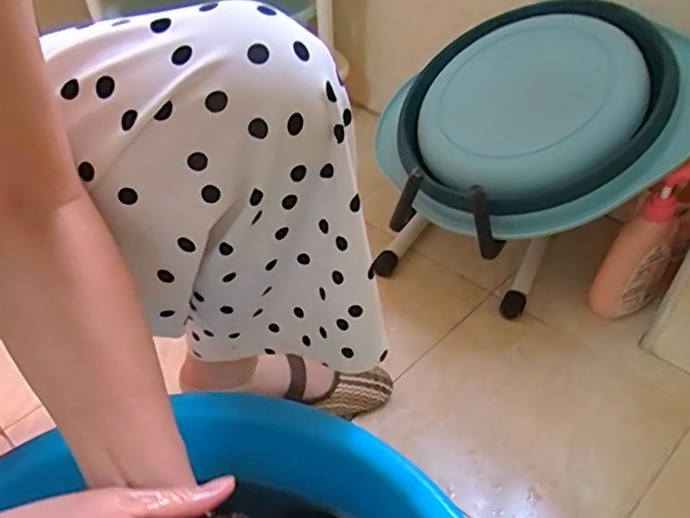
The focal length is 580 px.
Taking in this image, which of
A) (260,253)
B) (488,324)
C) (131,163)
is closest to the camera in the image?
(131,163)

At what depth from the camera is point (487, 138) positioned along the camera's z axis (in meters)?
0.780

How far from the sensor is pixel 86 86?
0.337 metres

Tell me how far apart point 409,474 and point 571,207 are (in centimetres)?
38.8

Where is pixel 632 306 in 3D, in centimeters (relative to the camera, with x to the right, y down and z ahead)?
(38.6, 6.6, 77.4)

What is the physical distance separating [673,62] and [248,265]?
0.548m

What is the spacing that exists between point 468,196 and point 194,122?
0.437 m

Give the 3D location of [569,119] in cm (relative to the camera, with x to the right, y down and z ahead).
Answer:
(28.4, -17.3, 75.6)

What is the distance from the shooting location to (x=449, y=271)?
877 mm

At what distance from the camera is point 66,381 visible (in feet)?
1.036

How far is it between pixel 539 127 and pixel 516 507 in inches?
18.59

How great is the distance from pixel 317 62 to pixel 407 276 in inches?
21.85

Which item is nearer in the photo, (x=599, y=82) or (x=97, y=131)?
(x=97, y=131)

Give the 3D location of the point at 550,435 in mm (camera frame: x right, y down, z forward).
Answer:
(243, 210, 668)

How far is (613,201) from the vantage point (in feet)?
2.243

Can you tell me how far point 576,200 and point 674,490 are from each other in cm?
33.7

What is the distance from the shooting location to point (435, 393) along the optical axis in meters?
0.717

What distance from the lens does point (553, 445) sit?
657mm

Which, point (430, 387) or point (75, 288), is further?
point (430, 387)

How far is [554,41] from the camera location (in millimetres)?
797

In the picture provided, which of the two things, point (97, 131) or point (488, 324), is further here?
point (488, 324)

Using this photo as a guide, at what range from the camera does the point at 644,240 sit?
700 mm

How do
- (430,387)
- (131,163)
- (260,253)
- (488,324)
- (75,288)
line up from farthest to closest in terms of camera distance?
(488,324) > (430,387) > (260,253) > (131,163) > (75,288)
